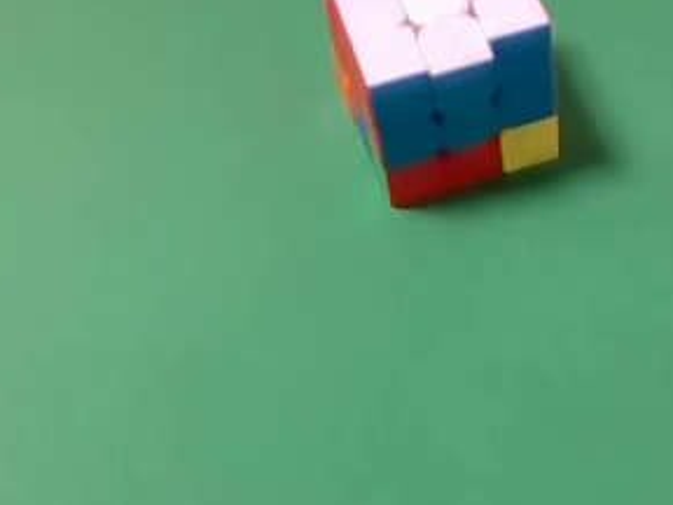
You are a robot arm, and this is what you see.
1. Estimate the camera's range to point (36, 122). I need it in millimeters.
Along the camera's viewing axis, point (36, 122) is 467 mm out.
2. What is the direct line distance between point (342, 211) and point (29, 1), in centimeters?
In the real scene, point (342, 211) and point (29, 1) are separated by 14.0 cm, point to point.
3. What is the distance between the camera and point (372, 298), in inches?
From the viewpoint of this photo, point (372, 298) is 16.4 in away.
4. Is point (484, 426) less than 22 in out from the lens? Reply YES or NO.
YES
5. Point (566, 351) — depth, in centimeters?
Point (566, 351) has a depth from the camera of 40.0 cm.
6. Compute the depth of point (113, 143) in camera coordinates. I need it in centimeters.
From the lens, point (113, 143) is about 45.9 cm away.
